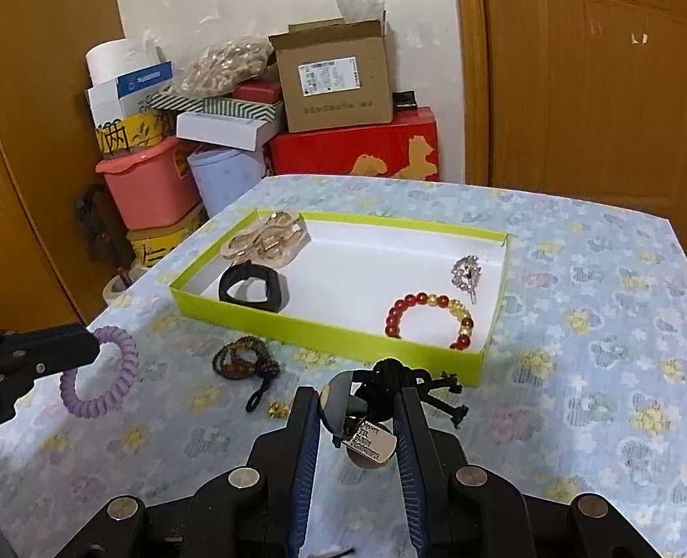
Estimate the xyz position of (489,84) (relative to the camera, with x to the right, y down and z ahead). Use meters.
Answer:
(0.368, -0.503, 0.896)

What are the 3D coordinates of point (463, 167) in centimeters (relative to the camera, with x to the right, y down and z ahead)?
(33.3, -31.5, 106.4)

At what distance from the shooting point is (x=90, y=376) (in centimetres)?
30.8

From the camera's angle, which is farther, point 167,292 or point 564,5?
point 564,5

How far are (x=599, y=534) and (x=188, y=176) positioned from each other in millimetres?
1061

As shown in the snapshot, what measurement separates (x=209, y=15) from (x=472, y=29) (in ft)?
2.26

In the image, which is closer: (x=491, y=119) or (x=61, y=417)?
(x=61, y=417)

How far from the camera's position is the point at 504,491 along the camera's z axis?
0.07 m

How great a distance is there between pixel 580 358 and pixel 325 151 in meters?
0.78

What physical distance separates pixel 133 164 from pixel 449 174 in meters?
0.83

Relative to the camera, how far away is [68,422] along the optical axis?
0.27 metres

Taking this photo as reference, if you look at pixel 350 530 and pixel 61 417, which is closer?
pixel 350 530

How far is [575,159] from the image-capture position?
0.95m

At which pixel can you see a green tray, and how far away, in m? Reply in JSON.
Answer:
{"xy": [291, 328], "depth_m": 0.295}

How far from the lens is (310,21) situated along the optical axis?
879 mm

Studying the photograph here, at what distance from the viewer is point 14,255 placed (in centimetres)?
65.5

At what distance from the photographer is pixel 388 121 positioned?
2.857ft

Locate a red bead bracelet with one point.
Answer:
[428, 319]

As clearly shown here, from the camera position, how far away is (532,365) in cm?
25.5
